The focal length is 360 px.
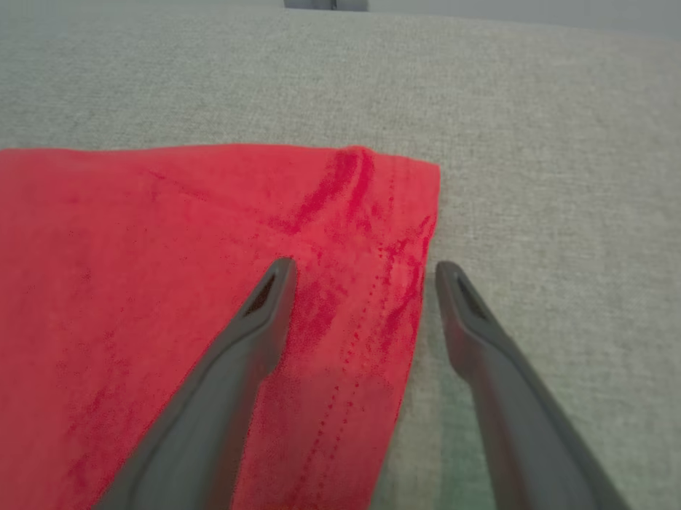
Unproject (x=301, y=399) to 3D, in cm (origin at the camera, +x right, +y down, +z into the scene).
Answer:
(-1.0, 3.9, 9.6)

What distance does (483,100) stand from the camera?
0.152m

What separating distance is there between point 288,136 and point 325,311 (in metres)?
0.079

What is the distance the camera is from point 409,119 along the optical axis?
5.83 inches

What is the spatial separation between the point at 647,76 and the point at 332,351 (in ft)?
0.660

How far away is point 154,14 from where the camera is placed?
217 mm

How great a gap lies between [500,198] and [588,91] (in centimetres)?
8.5

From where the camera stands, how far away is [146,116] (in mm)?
159

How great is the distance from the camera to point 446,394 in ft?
0.317

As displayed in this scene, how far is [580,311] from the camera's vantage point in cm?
10.4

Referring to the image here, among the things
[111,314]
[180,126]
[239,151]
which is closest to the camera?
[111,314]

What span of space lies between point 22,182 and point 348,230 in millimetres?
118

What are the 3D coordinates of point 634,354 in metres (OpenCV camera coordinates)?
(0.087, 0.030, 0.097)

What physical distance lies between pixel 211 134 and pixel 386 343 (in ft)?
0.364

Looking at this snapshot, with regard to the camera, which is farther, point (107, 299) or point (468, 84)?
point (468, 84)

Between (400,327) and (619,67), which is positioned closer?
(400,327)

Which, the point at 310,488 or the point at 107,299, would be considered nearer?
the point at 310,488

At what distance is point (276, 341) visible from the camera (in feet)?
0.286

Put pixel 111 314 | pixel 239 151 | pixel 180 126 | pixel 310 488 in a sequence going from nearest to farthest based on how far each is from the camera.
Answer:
pixel 310 488 → pixel 111 314 → pixel 239 151 → pixel 180 126

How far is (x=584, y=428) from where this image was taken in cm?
8.9

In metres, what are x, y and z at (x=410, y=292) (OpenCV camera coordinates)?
(0.021, 0.011, 0.107)

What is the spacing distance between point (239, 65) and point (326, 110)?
58 millimetres

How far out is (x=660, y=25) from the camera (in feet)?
1.227
